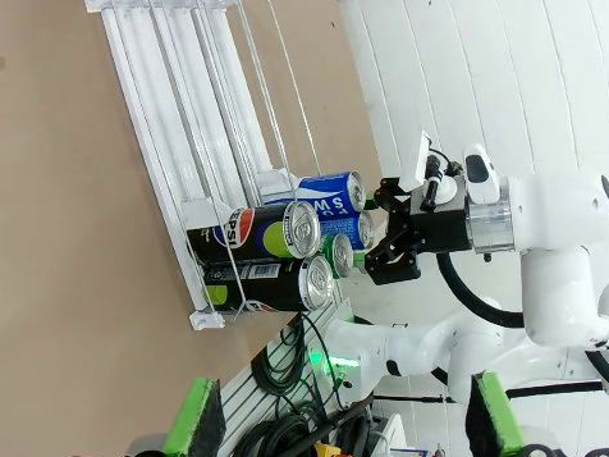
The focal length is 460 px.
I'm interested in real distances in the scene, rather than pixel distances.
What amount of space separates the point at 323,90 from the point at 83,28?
1.701ft

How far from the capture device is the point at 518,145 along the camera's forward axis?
177.7 centimetres

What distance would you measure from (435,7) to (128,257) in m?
1.770

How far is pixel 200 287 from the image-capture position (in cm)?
49.7

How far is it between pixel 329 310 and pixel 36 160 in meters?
0.819

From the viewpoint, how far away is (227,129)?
1.890ft

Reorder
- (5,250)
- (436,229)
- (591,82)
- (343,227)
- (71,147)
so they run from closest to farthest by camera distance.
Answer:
1. (5,250)
2. (71,147)
3. (436,229)
4. (343,227)
5. (591,82)

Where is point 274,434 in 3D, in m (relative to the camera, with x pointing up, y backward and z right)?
(-0.379, -0.797, -0.052)

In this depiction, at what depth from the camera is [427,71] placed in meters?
1.847

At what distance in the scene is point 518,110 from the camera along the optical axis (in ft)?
5.694

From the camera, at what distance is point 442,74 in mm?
1828

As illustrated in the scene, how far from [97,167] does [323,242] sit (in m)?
0.252

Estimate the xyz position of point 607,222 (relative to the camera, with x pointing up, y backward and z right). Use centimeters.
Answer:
(0.9, -43.4, 33.3)

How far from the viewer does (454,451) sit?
2.155 meters

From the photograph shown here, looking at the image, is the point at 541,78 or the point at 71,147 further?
the point at 541,78

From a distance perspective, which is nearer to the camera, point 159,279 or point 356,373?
point 159,279

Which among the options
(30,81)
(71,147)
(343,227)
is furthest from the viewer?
(343,227)

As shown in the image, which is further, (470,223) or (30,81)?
(470,223)

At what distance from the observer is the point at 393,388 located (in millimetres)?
2130

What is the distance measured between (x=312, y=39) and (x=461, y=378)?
2.327 feet

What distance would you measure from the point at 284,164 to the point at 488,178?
1.031 ft

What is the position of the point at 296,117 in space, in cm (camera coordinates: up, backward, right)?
(18.1, -74.1, -1.2)

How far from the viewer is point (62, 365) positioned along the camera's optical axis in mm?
350
